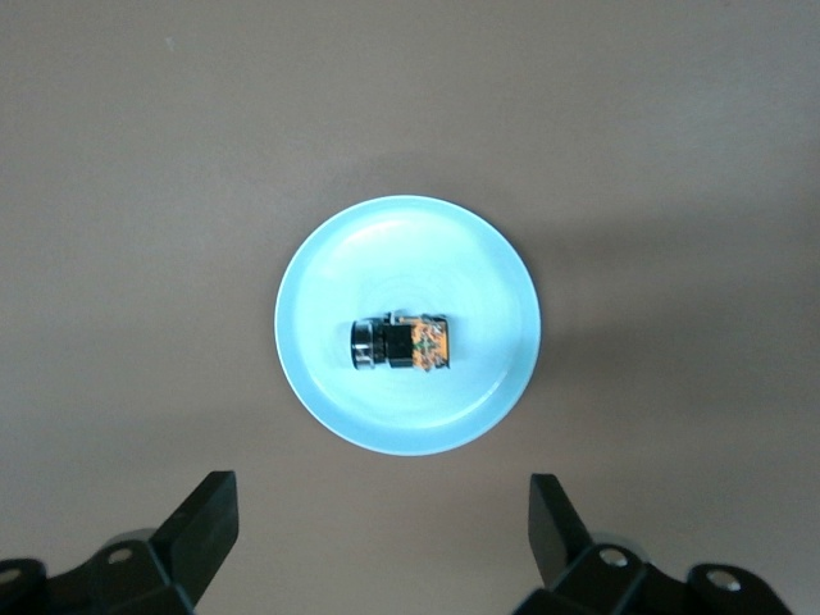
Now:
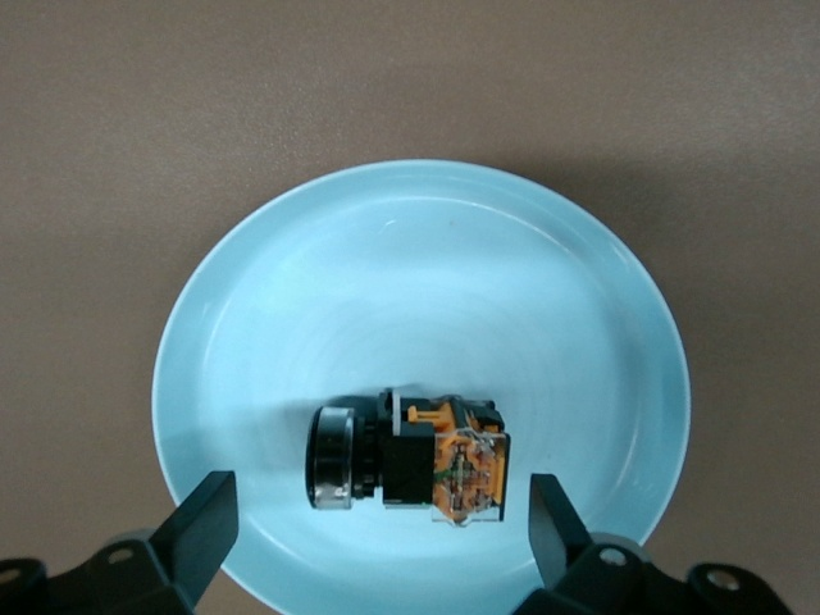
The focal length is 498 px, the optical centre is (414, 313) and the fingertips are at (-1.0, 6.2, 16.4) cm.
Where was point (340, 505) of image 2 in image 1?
[368, 367]
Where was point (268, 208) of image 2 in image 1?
[326, 224]
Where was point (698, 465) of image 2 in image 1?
[555, 353]
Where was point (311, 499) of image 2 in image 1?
[355, 363]
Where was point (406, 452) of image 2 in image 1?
[397, 333]
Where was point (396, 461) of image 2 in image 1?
[393, 338]
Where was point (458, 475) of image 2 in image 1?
[424, 345]
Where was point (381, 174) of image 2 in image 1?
[379, 204]
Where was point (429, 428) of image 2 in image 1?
[409, 322]
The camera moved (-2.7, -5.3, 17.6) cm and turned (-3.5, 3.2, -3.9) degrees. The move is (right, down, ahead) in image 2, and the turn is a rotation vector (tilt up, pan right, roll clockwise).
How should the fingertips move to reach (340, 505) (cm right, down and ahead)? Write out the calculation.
Match in image 1: (368, 367)
Lens distortion: small
With the camera's turn undone = (368, 367) rotated by (3.5, -3.2, 3.9) degrees = (338, 332)
Parallax in y = 332 - 505 = -173 px
Pixels from centre = 332 - 313 = 19 px
Depth = (focal length * move down - pixels from centre * move ahead) / parallax = (498 * (-5.3) - 19 * 17.6) / (-173) = (-2639.4 - 334.4) / (-173) = -2973.8 / (-173) = 17.2 cm
Right of the camera = (x - centre x) * depth / focal length = (340 - 414) * 17.2 / 498 = -2.6 cm
Down from the camera = (y - centre y) * depth / focal length = (505 - 313) * 17.2 / 498 = 6.6 cm
Offset = (right, down, depth) - fingertips = (-2.6, 6.6, 17.2) - (-1.0, 6.2, 16.4) = (-1.6, 0.4, 0.8) cm
If I closed now, would that point be between the fingertips? maybe
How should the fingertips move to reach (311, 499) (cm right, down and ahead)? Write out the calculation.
Match in image 1: (355, 363)
Lens distortion: small
With the camera's turn undone = (355, 363) rotated by (3.5, -3.2, 3.9) degrees = (325, 328)
Parallax in y = 328 - 499 = -171 px
Pixels from centre = 328 - 313 = 15 px
Depth = (focal length * move down - pixels from centre * move ahead) / parallax = (498 * (-5.3) - 15 * 17.6) / (-171) = (-2639.4 - 264) / (-171) = -2903.4 / (-171) = 17.0 cm
Right of the camera = (x - centre x) * depth / focal length = (311 - 414) * 17.0 / 498 = -3.5 cm
Down from the camera = (y - centre y) * depth / focal length = (499 - 313) * 17.0 / 498 = 6.3 cm
Offset = (right, down, depth) - fingertips = (-3.5, 6.3, 17.0) - (-1.0, 6.2, 16.4) = (-2.5, 0.1, 0.6) cm
If I closed now, would that point be between the fingertips? maybe
